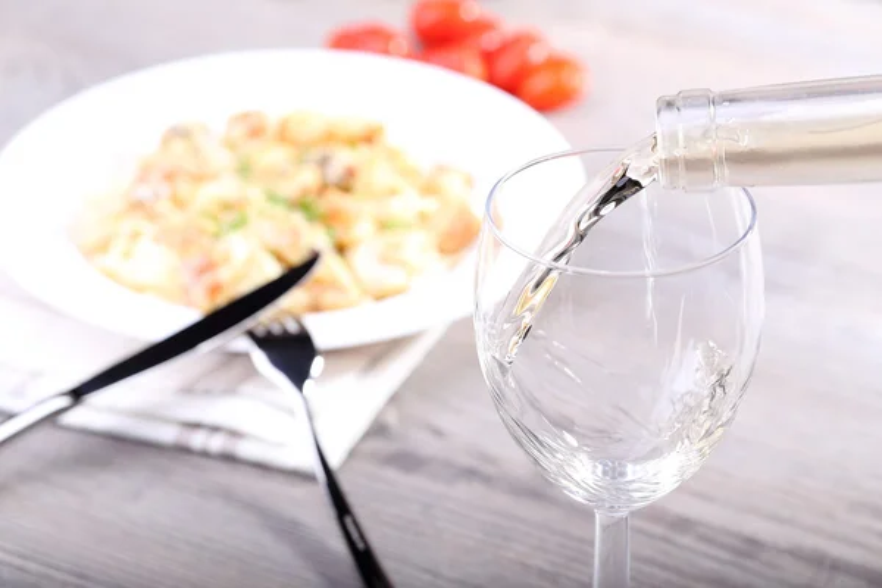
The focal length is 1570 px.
Tell me the distance from the camera to the pasta. [mm] Tell me briefly.
658 millimetres from the camera.

Please tell me the depth of the wine glass bowl as seen from the camera. [mm] Tell me briefly.
Close to 434 millimetres.

The surface at <568, 8> vs the surface at <96, 434>, which is nearer the lens? Answer in a sentence.
It's the surface at <96, 434>.

If I drew a straight line from the wine glass bowl at <616, 328> to the pasta at <278, 215>, how long would it be? [mm] Tell me briefly.
About 256 millimetres.

